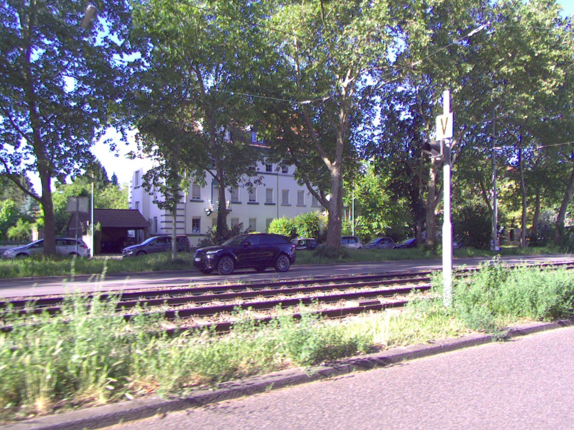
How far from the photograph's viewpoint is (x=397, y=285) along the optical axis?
11837mm

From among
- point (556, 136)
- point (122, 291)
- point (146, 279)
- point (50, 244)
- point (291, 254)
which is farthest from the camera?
point (556, 136)

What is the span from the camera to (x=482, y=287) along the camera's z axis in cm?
837

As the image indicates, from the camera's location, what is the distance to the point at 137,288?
36.8ft

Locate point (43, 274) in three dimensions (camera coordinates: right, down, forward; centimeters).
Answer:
(-928, 218, 1564)

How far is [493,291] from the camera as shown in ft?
26.8

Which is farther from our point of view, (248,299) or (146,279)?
(146,279)

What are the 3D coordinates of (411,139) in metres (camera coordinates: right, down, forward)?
(9.98, -5.93, 37.10)

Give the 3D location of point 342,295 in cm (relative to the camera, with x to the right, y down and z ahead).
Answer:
(130, 186, 1065)

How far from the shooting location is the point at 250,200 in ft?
156

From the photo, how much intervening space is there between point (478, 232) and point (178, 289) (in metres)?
36.1

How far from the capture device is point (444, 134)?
26.9 ft

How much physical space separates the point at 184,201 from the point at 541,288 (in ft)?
124

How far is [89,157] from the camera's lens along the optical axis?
26.3m

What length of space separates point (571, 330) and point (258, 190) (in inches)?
1666

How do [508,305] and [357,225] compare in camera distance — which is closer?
[508,305]

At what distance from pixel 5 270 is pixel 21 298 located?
27.2 feet

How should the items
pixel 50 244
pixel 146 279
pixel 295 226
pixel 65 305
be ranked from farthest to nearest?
1. pixel 295 226
2. pixel 50 244
3. pixel 146 279
4. pixel 65 305

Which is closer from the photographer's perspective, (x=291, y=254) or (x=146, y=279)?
(x=146, y=279)

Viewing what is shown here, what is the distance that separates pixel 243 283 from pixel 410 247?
2429 cm

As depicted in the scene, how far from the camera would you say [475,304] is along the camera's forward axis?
23.2 ft

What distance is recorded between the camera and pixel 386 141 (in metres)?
41.7

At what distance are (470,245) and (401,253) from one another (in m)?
14.9
